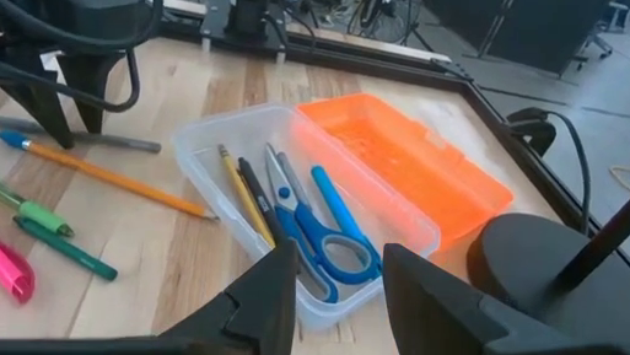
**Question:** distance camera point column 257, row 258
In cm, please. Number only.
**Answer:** 28.1

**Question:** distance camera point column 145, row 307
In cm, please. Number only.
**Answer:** 24.6

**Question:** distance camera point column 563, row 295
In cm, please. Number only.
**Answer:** 31.4

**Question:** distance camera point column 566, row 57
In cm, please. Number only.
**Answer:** 373.7

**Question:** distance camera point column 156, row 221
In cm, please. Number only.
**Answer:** 30.3

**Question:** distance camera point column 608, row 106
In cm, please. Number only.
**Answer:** 378.1

